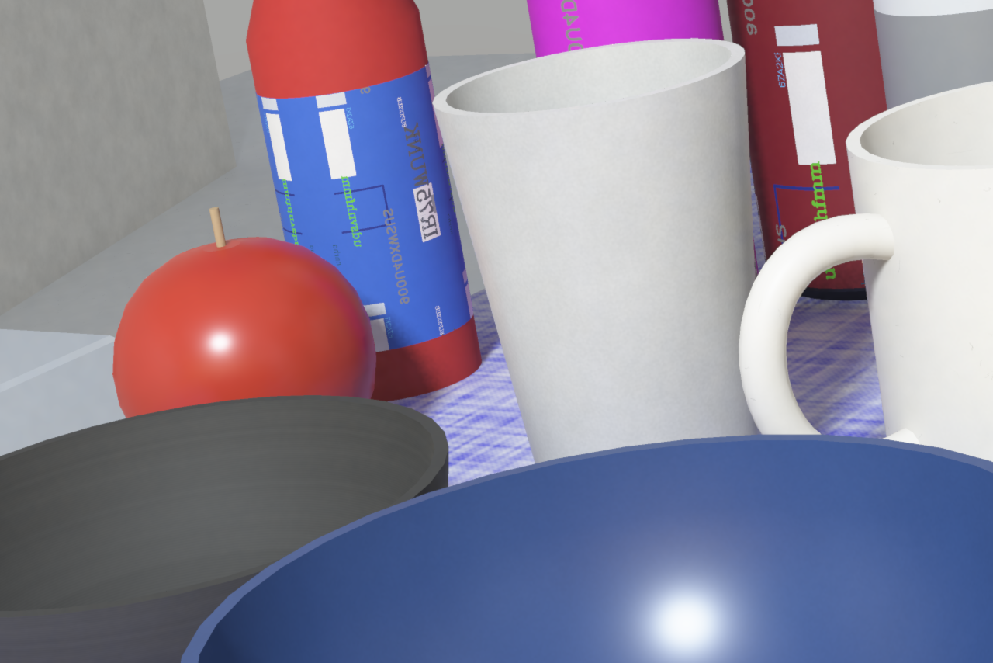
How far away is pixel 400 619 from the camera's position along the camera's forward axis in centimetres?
49.1

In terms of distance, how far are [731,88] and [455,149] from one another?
2.44 inches

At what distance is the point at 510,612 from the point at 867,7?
30.7 centimetres

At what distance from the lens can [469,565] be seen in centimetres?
49.9

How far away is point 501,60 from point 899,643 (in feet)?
19.661

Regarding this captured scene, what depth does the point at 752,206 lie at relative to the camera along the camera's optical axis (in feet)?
2.991

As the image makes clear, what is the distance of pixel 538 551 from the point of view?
1.648 feet

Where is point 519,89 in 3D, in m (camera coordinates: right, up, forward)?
(0.005, 0.057, 0.634)

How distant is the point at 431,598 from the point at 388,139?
0.274 metres

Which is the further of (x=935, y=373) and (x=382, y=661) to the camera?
(x=935, y=373)

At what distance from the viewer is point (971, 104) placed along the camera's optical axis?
626 millimetres

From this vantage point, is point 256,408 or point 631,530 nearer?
point 631,530

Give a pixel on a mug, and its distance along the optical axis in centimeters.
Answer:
(907, 275), 57.2 centimeters

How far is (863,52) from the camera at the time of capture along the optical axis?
756 millimetres

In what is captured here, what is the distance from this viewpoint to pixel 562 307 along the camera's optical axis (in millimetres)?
591

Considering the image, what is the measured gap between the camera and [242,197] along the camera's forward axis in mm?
5436

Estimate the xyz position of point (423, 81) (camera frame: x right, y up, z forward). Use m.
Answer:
(-0.020, 0.070, 0.757)

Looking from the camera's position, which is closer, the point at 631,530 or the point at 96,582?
the point at 631,530
